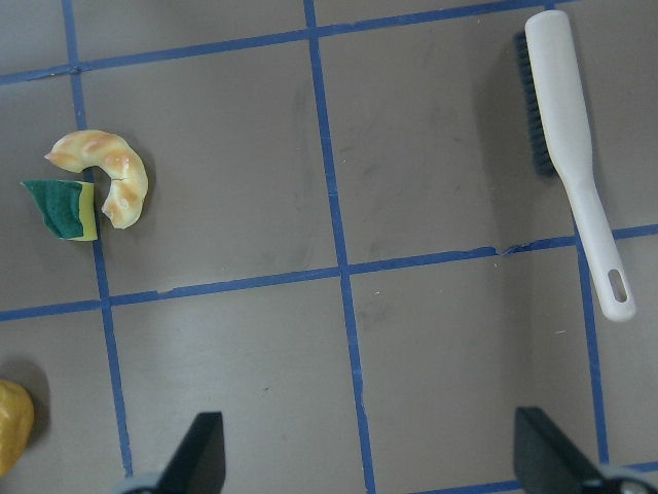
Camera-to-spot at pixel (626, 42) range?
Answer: 46.7 centimeters
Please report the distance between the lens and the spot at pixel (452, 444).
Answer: 48.3 centimeters
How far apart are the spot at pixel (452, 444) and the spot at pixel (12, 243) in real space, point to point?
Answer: 49.6 centimeters
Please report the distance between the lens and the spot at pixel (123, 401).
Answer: 48.8 centimeters
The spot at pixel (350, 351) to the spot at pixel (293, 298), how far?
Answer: 7.8 centimeters
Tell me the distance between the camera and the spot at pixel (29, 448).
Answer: 49.2 centimeters
